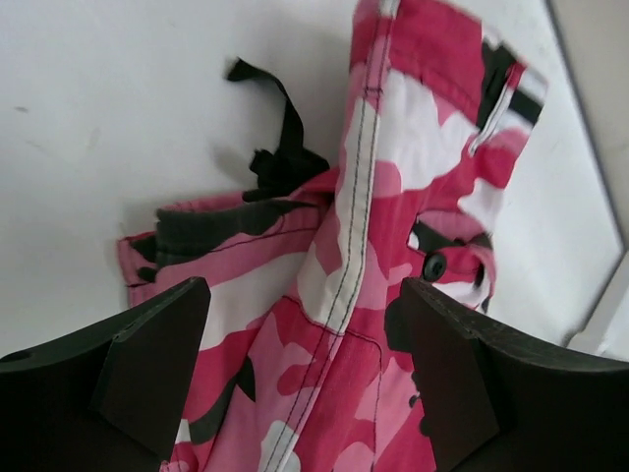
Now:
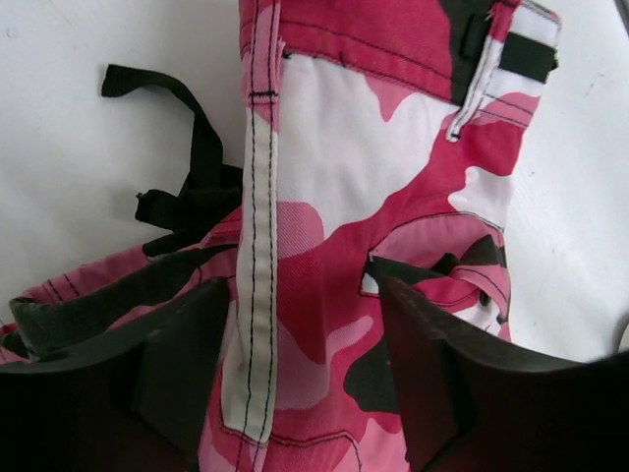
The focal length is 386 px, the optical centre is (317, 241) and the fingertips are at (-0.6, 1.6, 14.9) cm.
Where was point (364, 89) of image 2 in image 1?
[431, 102]
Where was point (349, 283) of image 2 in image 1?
[403, 234]
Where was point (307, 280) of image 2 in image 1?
[387, 219]
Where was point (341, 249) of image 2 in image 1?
[404, 206]
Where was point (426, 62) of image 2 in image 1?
[468, 93]
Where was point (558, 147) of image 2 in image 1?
[531, 185]
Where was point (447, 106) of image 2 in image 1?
[473, 127]
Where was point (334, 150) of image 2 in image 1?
[411, 136]
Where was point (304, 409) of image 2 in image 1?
[374, 310]
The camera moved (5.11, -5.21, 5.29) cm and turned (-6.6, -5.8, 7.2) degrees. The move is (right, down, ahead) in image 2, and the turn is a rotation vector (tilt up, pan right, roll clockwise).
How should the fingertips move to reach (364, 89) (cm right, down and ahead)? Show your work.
Match in image 1: (431, 102)
Lens distortion: small
Corrected for the turn = (431, 102) rotated by (6.6, 5.8, -7.2) degrees = (459, 26)
Parallax in x = 459 - 364 = 95 px
Pixels from centre = 459 - 317 = 142 px
Depth = (focal length * move right - pixels from centre * move ahead) / parallax = (386 * 5.11 - 142 * 5.29) / 95 = (1972.46 - 751.18) / 95 = 1221.28 / 95 = 12.9 cm
Right of the camera = (x - centre x) * depth / focal length = (364 - 317) * 12.9 / 386 = 1.6 cm
Down from the camera = (y - centre y) * depth / focal length = (89 - 241) * 12.9 / 386 = -5.1 cm
From the fingertips = (right, down, depth) - fingertips = (1.6, -5.1, 12.9) - (-0.6, 1.6, 14.9) = (2.2, -6.7, -2.0) cm
Between the fingers? no
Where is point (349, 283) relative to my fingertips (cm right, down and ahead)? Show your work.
Match in image 1: (403, 234)
Lens distortion: small
Corrected for the turn = (403, 234) rotated by (6.6, 5.8, -7.2) degrees = (442, 175)
Parallax in y = 175 - 283 = -108 px
Pixels from centre = 175 - 241 = -66 px
Depth = (focal length * move down - pixels from centre * move ahead) / parallax = (386 * (-5.21) - (-66) * 5.29) / (-108) = (-2011.06 - (-349.14)) / (-108) = -1661.92 / (-108) = 15.4 cm
Right of the camera = (x - centre x) * depth / focal length = (349 - 317) * 15.4 / 386 = 1.3 cm
Down from the camera = (y - centre y) * depth / focal length = (283 - 241) * 15.4 / 386 = 1.7 cm
From the fingertips = (right, down, depth) - fingertips = (1.3, 1.7, 15.4) - (-0.6, 1.6, 14.9) = (1.9, 0.1, 0.5) cm
Between the fingers? yes
